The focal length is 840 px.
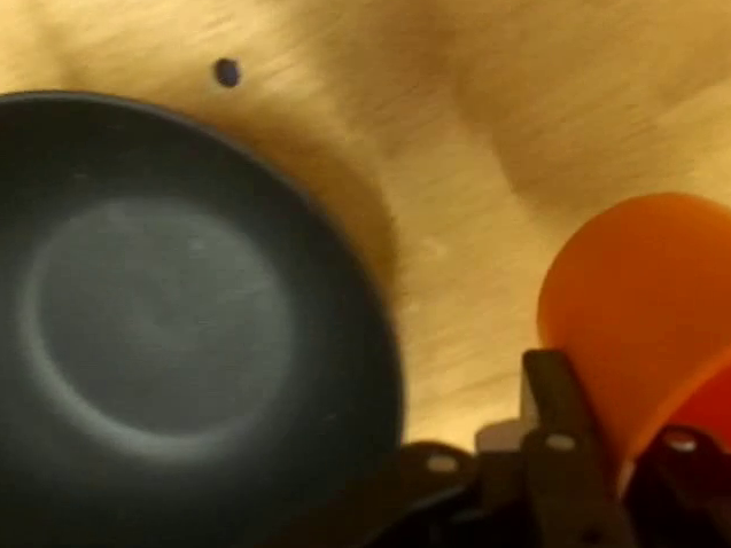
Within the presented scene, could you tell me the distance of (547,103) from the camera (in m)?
0.273

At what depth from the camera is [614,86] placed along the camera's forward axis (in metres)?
0.270

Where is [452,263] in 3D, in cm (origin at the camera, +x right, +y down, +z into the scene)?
(3.1, -0.4, 29.2)

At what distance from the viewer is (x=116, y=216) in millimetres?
290

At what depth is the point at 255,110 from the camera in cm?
27.9

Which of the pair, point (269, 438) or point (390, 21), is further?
point (269, 438)

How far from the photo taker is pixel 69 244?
0.961ft

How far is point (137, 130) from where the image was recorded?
0.806 feet

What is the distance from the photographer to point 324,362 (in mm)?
296

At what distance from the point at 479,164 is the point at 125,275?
0.416ft

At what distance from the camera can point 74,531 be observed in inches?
11.74

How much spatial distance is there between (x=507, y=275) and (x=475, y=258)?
1.3cm

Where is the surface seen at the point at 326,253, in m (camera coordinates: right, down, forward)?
(-0.012, -0.006, 0.260)

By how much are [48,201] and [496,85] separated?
15.0 cm

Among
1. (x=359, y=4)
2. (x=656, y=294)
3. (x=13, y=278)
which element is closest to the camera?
(x=656, y=294)

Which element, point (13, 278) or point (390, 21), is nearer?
point (390, 21)

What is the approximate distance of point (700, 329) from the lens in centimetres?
13.1

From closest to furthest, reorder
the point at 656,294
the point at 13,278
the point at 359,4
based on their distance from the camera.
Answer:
1. the point at 656,294
2. the point at 359,4
3. the point at 13,278

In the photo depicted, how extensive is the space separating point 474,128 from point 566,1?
0.157 feet

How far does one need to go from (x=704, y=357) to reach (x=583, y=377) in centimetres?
3.3

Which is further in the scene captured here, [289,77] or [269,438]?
[269,438]

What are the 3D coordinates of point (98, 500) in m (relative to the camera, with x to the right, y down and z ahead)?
(-0.096, 0.082, 0.308)

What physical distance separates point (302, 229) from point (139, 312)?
74 millimetres
